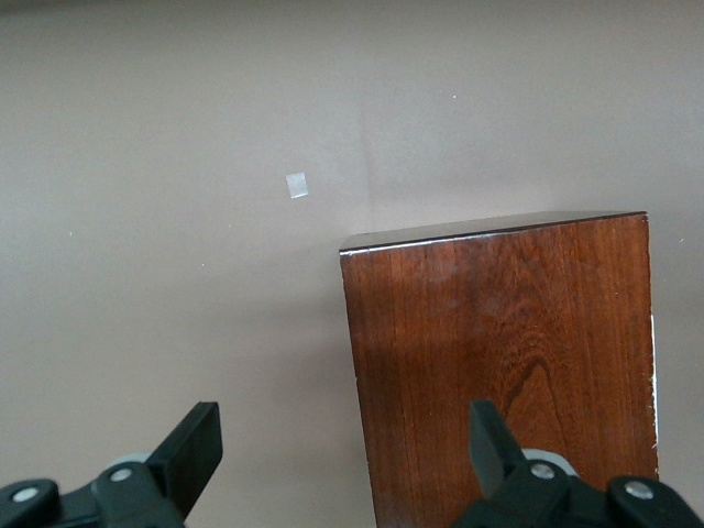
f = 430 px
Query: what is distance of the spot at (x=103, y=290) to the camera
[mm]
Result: 585 millimetres
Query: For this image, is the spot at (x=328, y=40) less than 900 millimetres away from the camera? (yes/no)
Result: Yes
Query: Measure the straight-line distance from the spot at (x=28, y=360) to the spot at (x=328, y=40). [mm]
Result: 605 millimetres
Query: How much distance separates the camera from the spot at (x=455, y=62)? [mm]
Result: 535 millimetres
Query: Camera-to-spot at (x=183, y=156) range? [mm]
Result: 559 millimetres
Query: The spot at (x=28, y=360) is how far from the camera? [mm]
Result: 600 millimetres
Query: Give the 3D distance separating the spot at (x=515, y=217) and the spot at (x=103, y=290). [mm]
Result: 562 millimetres
